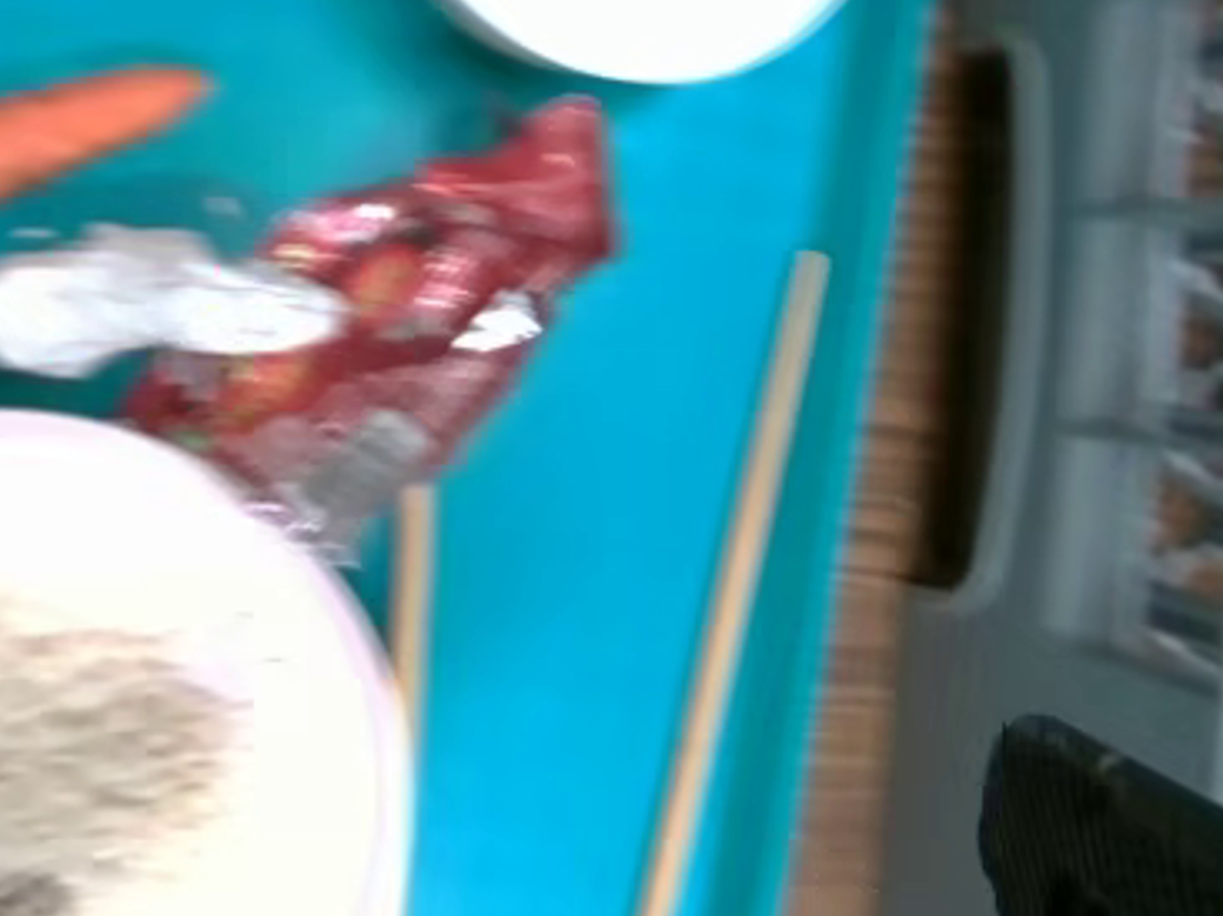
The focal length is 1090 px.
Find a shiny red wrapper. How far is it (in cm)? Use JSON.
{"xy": [456, 249], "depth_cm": 24.6}
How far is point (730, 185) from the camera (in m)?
0.291
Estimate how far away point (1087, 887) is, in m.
0.081
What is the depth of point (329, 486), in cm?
23.7
